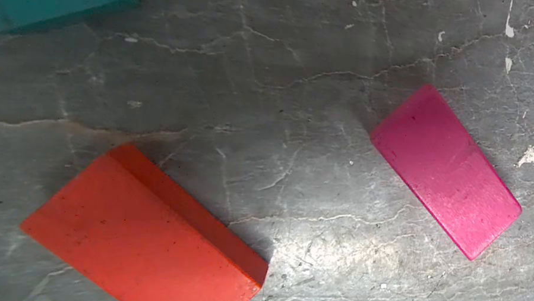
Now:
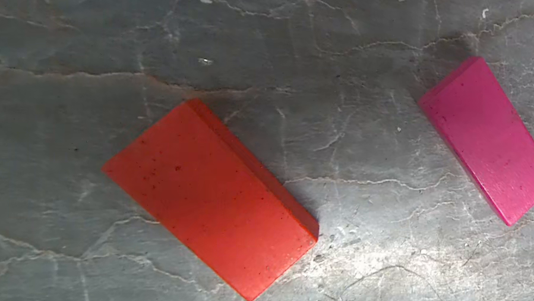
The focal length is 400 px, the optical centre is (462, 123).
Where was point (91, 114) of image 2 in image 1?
[13, 165]
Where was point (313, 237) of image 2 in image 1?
[257, 282]
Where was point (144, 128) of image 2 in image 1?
[72, 176]
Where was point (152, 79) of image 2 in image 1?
[78, 125]
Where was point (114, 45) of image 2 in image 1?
[33, 92]
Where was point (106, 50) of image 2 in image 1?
[24, 98]
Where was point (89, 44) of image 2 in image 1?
[6, 92]
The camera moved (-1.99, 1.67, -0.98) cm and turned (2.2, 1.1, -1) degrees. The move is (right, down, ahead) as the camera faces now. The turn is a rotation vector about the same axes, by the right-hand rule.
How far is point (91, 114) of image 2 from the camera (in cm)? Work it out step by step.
In image 1: (13, 165)
Lens distortion: small
With the camera's turn undone = (13, 165) rotated by (-2.2, -1.1, 1) degrees = (-8, 174)
Disparity in x = -8 - 91 = -99 px
Pixels from centre = -8 - 462 = -470 px
Depth = (focal length * move right - pixels from centre * move ahead) / disparity = (400 * (-1.99) - (-470) * (-0.98)) / (-99) = (-796 - 460.6) / (-99) = -1256.6 / (-99) = 12.7 cm
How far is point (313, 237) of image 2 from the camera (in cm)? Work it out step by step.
In image 1: (257, 282)
Lens distortion: small, but non-square pixels can throw off triangulation
Depth by eye ≈ 13.9 cm
